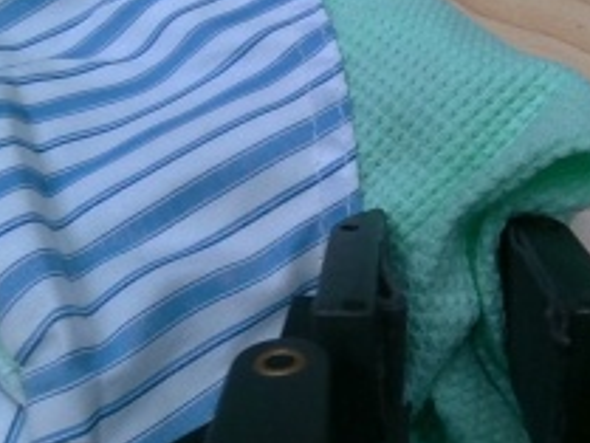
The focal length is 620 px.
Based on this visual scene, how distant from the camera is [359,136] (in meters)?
0.098

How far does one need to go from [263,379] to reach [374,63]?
0.057m

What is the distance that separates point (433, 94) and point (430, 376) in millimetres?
43

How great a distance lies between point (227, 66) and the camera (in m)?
0.107

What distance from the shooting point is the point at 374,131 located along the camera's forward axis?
3.82 inches

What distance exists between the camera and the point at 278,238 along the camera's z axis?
0.304 ft

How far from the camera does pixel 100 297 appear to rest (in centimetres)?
8.7

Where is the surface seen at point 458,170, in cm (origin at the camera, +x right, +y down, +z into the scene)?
(2.4, -0.8, 8.8)

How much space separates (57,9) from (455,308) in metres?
0.092

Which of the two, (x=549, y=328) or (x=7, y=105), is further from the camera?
(x=7, y=105)

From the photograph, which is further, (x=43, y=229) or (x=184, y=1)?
(x=184, y=1)

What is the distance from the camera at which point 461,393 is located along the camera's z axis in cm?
8.6

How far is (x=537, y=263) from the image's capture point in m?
0.075

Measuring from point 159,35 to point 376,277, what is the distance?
64 millimetres

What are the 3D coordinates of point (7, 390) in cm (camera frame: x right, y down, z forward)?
(-4.0, 2.4, 9.3)

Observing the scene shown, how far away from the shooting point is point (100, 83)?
0.352 feet

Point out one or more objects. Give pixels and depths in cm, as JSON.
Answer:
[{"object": "striped cloth", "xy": [105, 150], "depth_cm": 9.9}, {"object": "green cloth", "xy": [455, 283], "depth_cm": 8.8}]

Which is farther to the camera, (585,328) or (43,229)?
(43,229)
